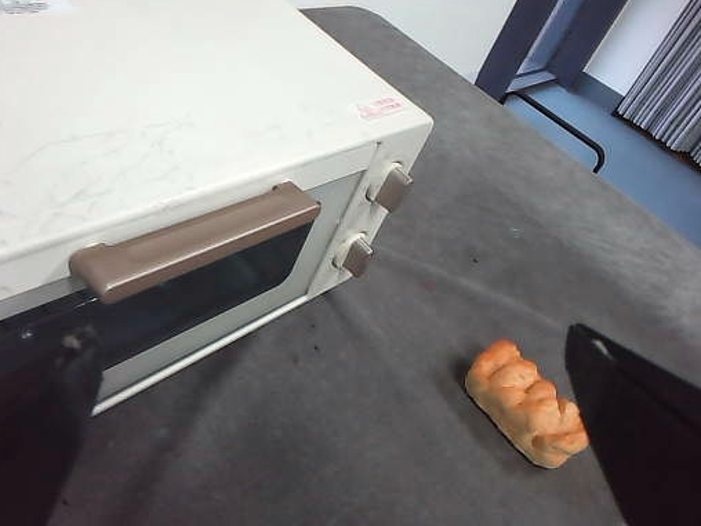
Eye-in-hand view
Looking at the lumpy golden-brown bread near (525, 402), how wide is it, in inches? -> 2.3 in
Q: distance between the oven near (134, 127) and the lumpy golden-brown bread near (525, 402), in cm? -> 36.6 cm
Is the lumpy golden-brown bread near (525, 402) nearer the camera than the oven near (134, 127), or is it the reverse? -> the oven
